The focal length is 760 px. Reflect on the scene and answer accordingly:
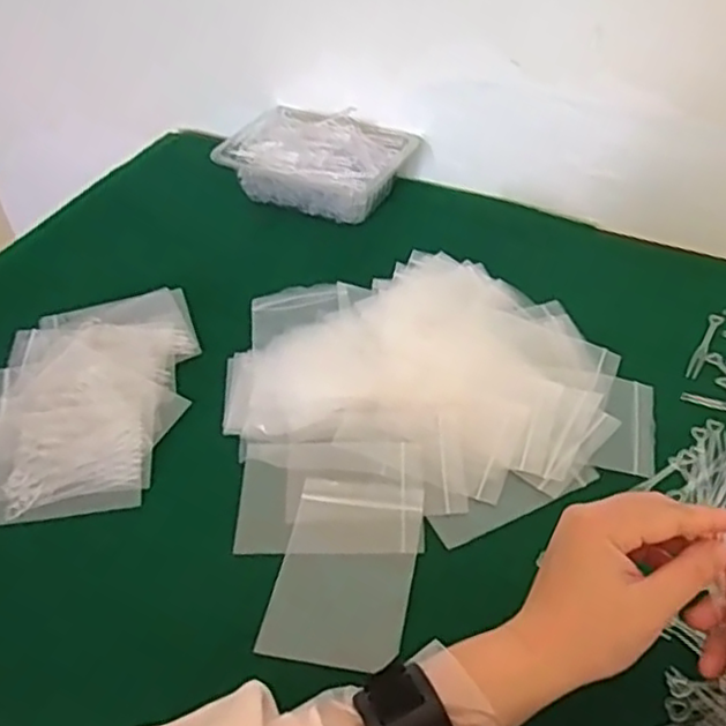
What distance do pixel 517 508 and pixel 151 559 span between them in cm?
25.5

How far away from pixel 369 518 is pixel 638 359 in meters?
0.262

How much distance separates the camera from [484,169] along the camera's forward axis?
746 mm

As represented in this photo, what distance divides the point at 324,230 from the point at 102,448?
0.316m

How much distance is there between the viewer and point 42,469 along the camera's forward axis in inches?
20.73

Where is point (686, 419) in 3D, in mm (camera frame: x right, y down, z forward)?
(237, 41, 549)

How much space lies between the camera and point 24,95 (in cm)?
108.9

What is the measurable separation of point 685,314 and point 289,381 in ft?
1.109

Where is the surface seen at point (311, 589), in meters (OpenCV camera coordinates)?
(-0.031, 0.138, 0.463)

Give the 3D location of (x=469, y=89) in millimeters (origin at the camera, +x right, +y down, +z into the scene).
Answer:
(100, -255, 712)

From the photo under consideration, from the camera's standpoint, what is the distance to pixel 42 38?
1.053m

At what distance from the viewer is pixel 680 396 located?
0.565 meters

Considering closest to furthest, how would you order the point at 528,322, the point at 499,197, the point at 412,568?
1. the point at 412,568
2. the point at 528,322
3. the point at 499,197

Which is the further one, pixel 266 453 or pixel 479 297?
pixel 479 297

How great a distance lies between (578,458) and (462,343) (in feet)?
0.410

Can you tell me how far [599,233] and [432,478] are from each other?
34.7 cm

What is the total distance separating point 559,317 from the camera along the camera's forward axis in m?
0.606

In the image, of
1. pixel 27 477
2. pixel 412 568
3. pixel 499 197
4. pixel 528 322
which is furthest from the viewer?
pixel 499 197

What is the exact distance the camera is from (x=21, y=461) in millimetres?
531

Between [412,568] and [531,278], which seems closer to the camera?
[412,568]

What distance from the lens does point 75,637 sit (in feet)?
1.684

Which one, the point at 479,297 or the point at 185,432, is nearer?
the point at 185,432

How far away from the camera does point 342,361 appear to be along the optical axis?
0.576 meters
